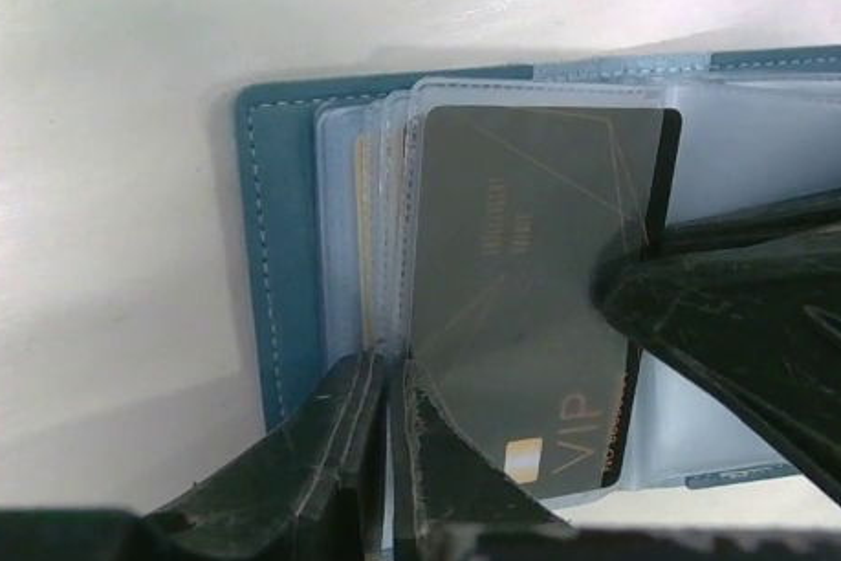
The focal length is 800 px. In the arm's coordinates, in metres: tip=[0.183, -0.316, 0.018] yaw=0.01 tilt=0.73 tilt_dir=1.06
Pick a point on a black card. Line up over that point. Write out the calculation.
Black card: at (545, 178)
Going straight down, the gripper lands at: (366, 353)
Offset right in the image ~ 0.030 m
Offset up in the image ~ 0.036 m
Image right, in the arm's axes = (cos(yaw), sin(yaw)) = (cos(0.01), sin(0.01)) = (1.000, 0.010)
Image up, in the arm's axes = (-sin(yaw), cos(yaw)) = (-0.010, 1.000)
Move = offset right * image right + offset up * image up = 0.030 * (1.000, 0.010) + 0.036 * (-0.010, 1.000) = (0.030, 0.036) m
Goal = tip + move = (0.183, -0.316) + (0.030, 0.036) = (0.213, -0.280) m
Distance to move = sqrt(0.030**2 + 0.036**2) = 0.047 m
Lined up to begin with (within 0.02 m)? 0.047 >= 0.02, so no
